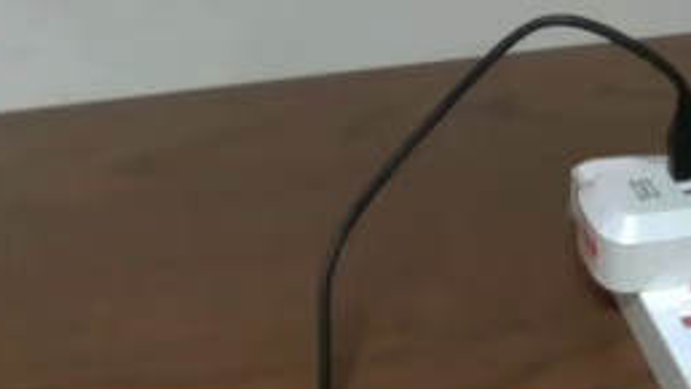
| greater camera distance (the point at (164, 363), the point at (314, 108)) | point at (314, 108) |
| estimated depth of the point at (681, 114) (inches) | 13 |
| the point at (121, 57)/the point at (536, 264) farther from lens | point at (121, 57) |
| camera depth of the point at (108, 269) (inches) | 17 |
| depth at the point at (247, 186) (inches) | 19 |
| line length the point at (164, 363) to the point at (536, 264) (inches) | 7 |
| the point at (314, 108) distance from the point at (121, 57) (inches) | 6 |
